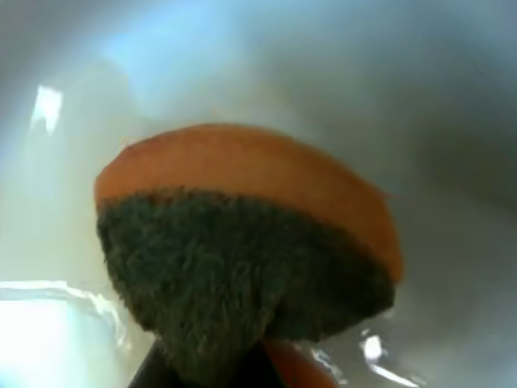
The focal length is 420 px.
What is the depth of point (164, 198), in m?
0.088
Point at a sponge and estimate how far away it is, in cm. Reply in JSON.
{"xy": [245, 229], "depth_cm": 8.5}
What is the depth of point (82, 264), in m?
0.099
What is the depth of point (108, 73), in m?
0.091
